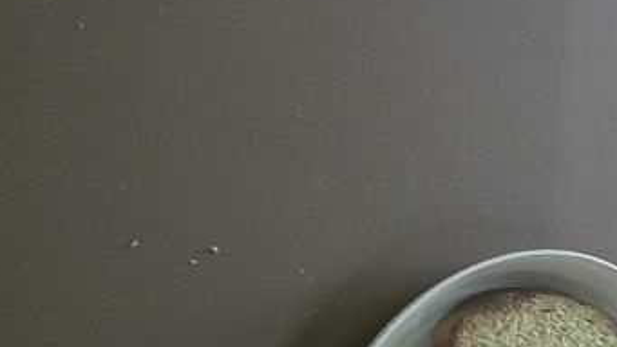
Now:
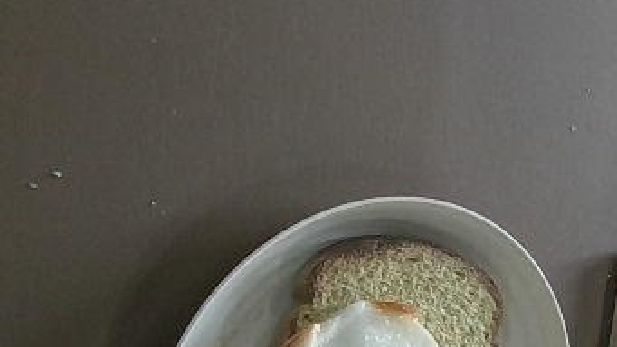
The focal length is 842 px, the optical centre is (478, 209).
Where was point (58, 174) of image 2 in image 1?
[215, 249]
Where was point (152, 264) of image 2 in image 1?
[302, 329]
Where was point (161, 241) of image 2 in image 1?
[310, 306]
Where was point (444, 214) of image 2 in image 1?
[573, 264]
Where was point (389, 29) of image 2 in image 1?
[511, 85]
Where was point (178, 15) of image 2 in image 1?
[318, 88]
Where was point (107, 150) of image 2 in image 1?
[259, 223]
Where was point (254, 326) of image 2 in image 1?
out of view
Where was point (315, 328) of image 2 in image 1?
out of view
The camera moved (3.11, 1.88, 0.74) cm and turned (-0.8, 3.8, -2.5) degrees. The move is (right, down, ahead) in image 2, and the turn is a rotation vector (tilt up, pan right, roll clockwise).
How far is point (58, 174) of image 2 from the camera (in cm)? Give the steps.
Match in image 1: (215, 249)
Lens distortion: small
Corrected for the turn = (215, 249) rotated by (0.8, -3.8, 2.5) degrees = (151, 225)
Shift in x = 151 - 58 = 93 px
Pixels from centre = 151 - 478 = -327 px
Depth = (focal length * move right - pixels from centre * move ahead) / shift = (842 * 3.11 - (-327) * 0.74) / 93 = (2618.62 - (-241.98)) / 93 = 2860.6 / 93 = 30.8 cm
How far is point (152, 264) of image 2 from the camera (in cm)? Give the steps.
Match in image 1: (302, 329)
Lens distortion: small
Corrected for the turn = (302, 329) rotated by (0.8, -3.8, 2.5) degrees = (238, 310)
Shift in x = 238 - 152 = 86 px
Pixels from centre = 238 - 478 = -240 px
Depth = (focal length * move right - pixels from centre * move ahead) / shift = (842 * 3.11 - (-240) * 0.74) / 86 = (2618.62 - (-177.6)) / 86 = 2796.22 / 86 = 32.5 cm
